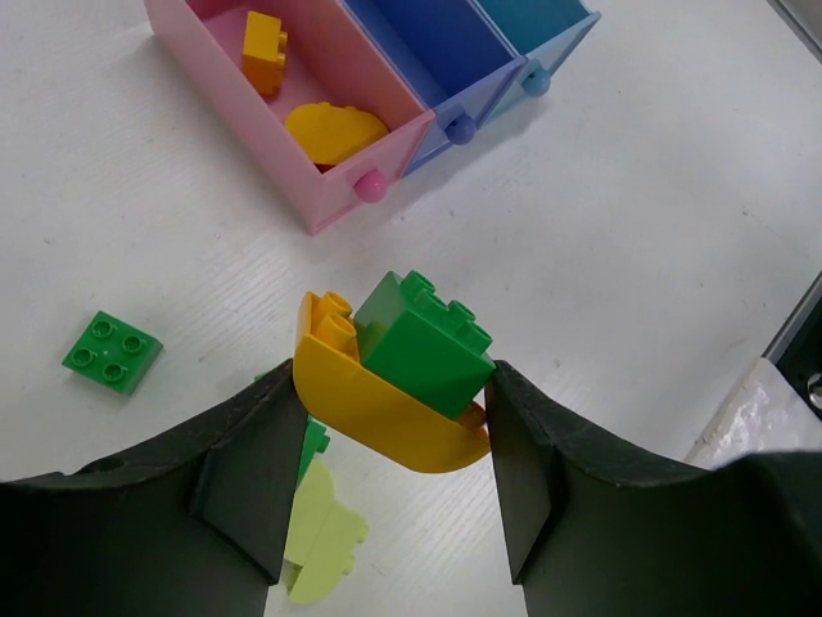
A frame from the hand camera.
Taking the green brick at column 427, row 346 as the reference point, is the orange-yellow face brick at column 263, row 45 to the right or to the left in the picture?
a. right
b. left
b.
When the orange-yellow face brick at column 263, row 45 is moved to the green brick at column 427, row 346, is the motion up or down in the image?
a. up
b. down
b.
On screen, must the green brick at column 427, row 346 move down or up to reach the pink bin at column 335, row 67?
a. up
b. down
a.
